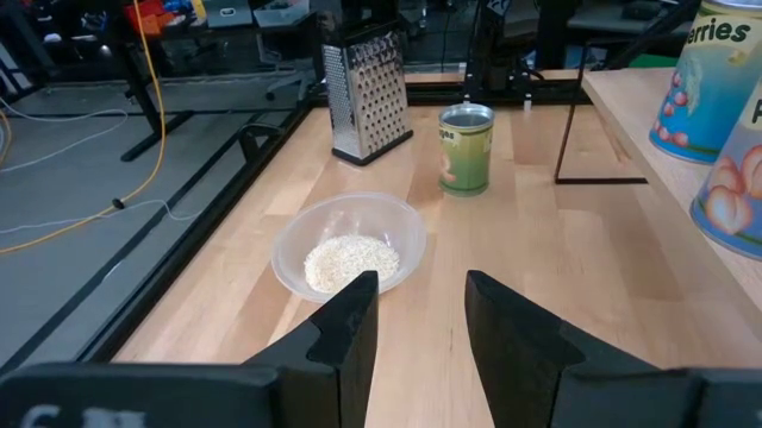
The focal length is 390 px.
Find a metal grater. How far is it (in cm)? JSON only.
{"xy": [363, 64], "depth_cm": 52.7}
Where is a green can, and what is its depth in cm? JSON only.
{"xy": [467, 119], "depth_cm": 48.1}
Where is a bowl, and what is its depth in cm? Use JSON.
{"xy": [363, 213], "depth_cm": 45.3}
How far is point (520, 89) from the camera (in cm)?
69.0
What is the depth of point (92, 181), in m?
2.449
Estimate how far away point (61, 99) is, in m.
3.742
